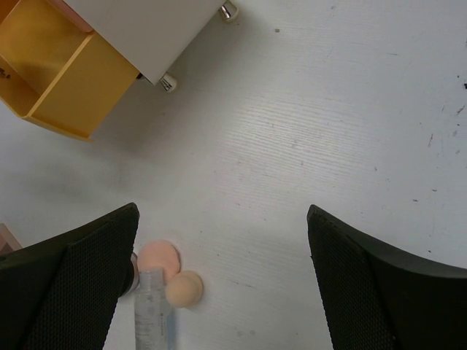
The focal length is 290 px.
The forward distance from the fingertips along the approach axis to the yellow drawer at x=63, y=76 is 129 mm.
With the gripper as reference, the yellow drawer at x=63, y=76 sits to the left.
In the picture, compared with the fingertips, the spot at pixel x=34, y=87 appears higher.
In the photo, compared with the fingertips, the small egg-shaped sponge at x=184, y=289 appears lower.
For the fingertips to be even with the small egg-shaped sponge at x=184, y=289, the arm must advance 22 mm.
